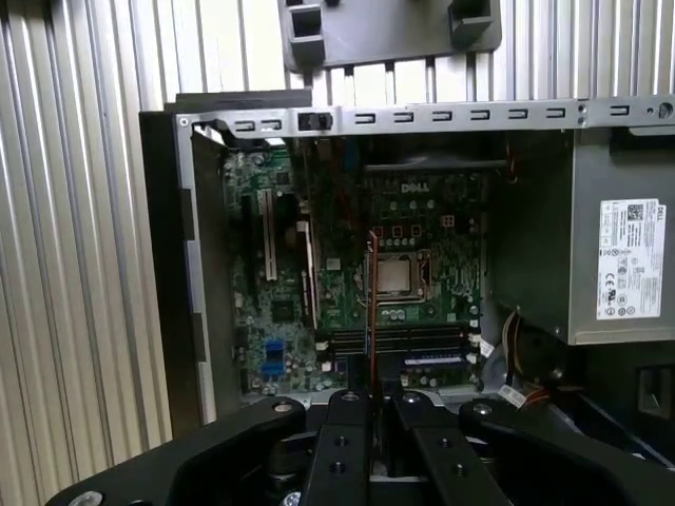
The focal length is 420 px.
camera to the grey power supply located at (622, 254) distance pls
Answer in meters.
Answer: 0.267 meters
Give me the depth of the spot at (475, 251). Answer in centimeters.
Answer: 41.1 centimeters
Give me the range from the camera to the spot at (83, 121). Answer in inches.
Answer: 15.7 inches
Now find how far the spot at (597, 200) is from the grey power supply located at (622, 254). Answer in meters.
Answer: 0.040 meters
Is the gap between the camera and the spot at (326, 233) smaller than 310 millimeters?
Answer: no
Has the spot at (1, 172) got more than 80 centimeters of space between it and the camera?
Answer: no
